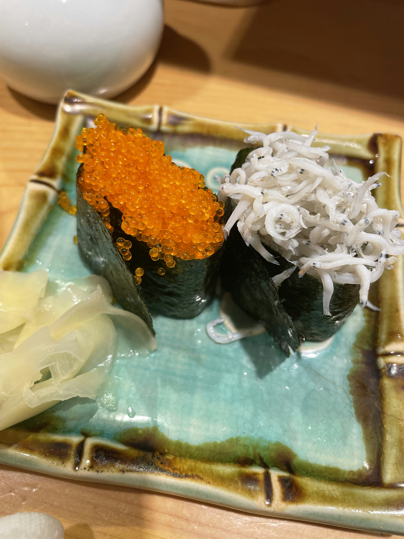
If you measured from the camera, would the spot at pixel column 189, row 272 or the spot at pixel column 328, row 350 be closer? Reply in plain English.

Of the spot at pixel column 328, row 350 and the spot at pixel column 189, row 272, the one nearer the lens is the spot at pixel column 189, row 272.

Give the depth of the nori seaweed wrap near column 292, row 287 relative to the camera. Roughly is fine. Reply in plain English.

The camera sees the nori seaweed wrap near column 292, row 287 at a depth of 128mm.

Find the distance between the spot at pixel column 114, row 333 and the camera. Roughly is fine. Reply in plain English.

From the lens, the spot at pixel column 114, row 333 is about 140mm away.

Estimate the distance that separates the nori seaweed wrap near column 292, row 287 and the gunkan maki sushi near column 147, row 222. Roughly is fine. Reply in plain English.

Measured in 3D, the distance from the nori seaweed wrap near column 292, row 287 to the gunkan maki sushi near column 147, row 222 is 45mm.

